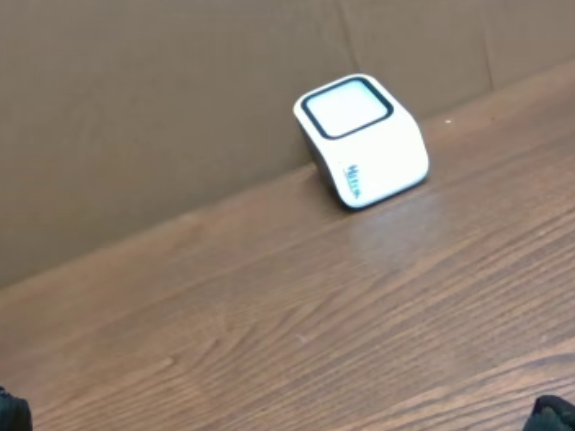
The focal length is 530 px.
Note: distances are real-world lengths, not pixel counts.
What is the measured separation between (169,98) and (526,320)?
0.43 metres

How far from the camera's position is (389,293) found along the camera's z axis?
0.38 meters

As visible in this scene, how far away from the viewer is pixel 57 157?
610 mm

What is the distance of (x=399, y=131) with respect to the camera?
0.48 m

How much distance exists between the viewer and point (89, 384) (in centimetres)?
40.9

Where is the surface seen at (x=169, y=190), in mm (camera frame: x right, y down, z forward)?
(-145, -31, 644)

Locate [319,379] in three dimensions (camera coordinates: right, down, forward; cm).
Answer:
(2.0, 10.4, 33.4)

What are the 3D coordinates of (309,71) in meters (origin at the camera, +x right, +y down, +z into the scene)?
(0.024, -0.161, 0.599)

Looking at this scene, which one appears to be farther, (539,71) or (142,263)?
(539,71)

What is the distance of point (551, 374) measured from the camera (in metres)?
0.28

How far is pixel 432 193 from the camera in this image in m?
0.48

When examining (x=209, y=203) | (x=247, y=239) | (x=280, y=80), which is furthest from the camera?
(x=209, y=203)

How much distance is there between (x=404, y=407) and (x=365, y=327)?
0.07m

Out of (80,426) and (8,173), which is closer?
(80,426)

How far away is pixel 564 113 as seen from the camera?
0.53 metres

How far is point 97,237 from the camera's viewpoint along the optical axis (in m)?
0.66

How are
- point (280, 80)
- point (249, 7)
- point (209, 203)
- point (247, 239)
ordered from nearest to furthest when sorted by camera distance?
point (247, 239) < point (249, 7) < point (280, 80) < point (209, 203)

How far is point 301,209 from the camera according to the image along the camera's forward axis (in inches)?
21.15

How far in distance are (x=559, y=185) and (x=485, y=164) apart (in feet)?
0.26

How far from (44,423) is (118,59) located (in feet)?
1.22

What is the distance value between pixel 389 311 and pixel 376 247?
0.08 meters

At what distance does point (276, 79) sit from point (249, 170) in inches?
4.49

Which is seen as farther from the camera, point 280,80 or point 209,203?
point 209,203
